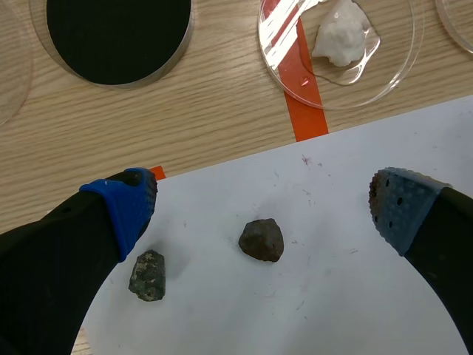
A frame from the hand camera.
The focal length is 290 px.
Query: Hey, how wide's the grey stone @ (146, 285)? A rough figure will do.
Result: 18 millimetres.
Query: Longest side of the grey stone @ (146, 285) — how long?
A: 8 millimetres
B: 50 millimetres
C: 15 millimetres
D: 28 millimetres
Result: D
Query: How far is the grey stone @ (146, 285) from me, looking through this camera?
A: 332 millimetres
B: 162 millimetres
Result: B
